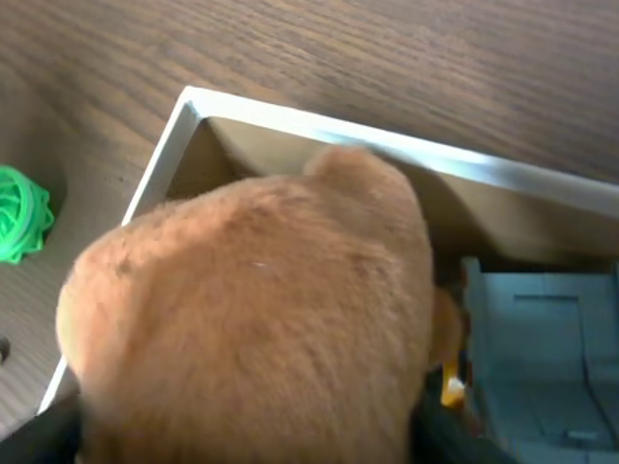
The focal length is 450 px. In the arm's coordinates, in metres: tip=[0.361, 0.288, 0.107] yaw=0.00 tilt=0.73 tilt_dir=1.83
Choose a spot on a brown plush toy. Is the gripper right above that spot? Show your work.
Brown plush toy: at (254, 329)
Where the gripper would land: (248, 407)
Gap right in the picture ≈ 0.007 m
Gap up in the picture ≈ 0.014 m
Picture right, in the arm's axes = (cos(yaw), sin(yaw)) = (cos(0.00), sin(0.00)) = (1.000, 0.000)
Picture up, in the arm's axes = (-sin(yaw), cos(yaw)) = (0.000, 1.000)
Move = gap right · picture right + gap up · picture up = 0.007 · (1.000, 0.000) + 0.014 · (0.000, 1.000) = (0.007, 0.014) m
New position = tip + move = (0.361, 0.288) + (0.007, 0.014) = (0.368, 0.302) m
Distance to move = √(0.007² + 0.014²) = 0.016 m
Lined up (within 0.02 m)? 0.016 < 0.02, so yes
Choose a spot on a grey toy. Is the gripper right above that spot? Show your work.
Grey toy: at (562, 357)
Where the gripper would land: (248, 407)
Gap right in the picture ≈ 0.081 m
Gap up in the picture ≈ 0.011 m
Picture right, in the arm's axes = (cos(yaw), sin(yaw)) = (cos(0.00), sin(0.00)) = (1.000, 0.000)
Picture up, in the arm's axes = (-sin(yaw), cos(yaw)) = (0.000, 1.000)
Move = gap right · picture right + gap up · picture up = 0.081 · (1.000, 0.000) + 0.011 · (0.000, 1.000) = (0.081, 0.011) m
New position = tip + move = (0.361, 0.288) + (0.081, 0.011) = (0.442, 0.299) m
Distance to move = √(0.081² + 0.011²) = 0.082 m
Lined up (within 0.02 m)? 0.082 ≥ 0.02, so no
